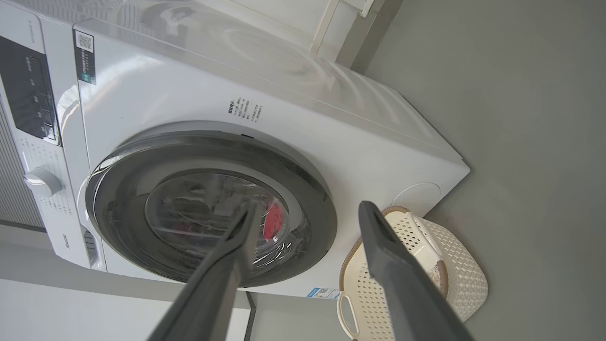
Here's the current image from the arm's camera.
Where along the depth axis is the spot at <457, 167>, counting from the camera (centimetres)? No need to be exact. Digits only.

49

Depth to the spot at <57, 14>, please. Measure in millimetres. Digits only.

295

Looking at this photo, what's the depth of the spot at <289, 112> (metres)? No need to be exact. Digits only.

0.38

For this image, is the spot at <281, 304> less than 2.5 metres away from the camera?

yep

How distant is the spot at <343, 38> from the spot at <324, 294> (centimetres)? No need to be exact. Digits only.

117

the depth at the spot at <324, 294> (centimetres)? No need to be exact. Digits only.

77

